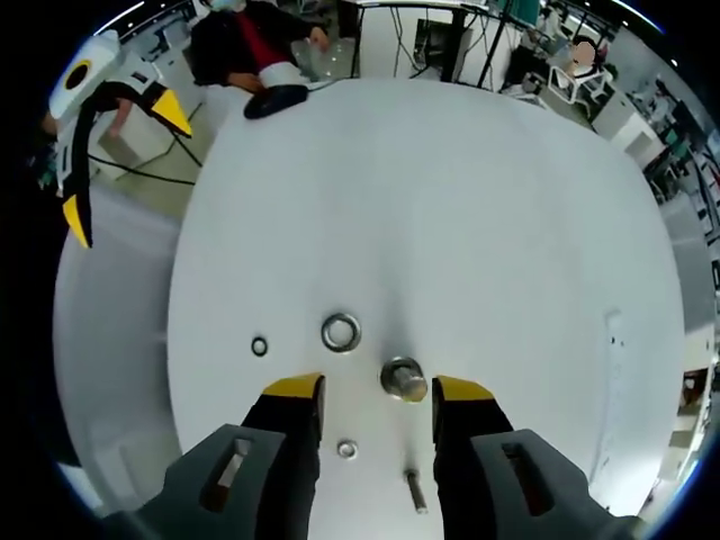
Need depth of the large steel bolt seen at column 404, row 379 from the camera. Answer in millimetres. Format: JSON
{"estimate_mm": 142}
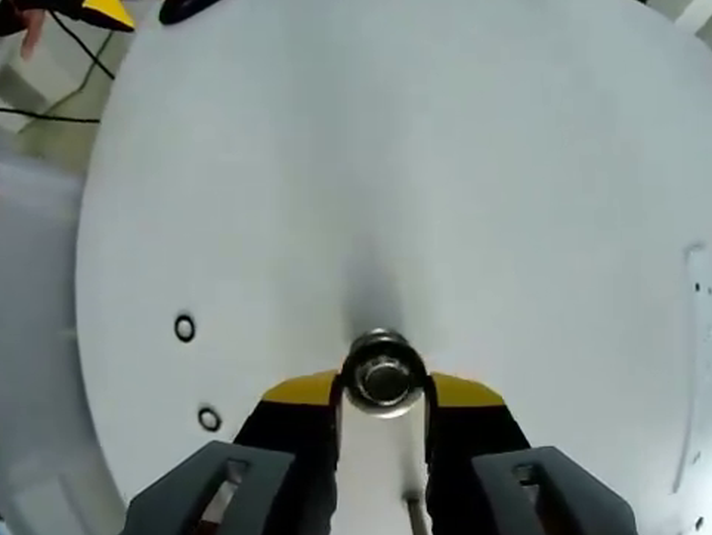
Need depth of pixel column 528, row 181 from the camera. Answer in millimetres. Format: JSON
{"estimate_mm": 192}
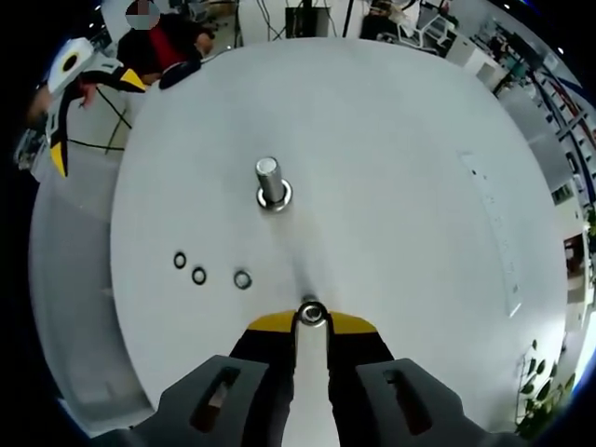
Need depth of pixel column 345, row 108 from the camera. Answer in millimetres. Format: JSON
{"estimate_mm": 250}
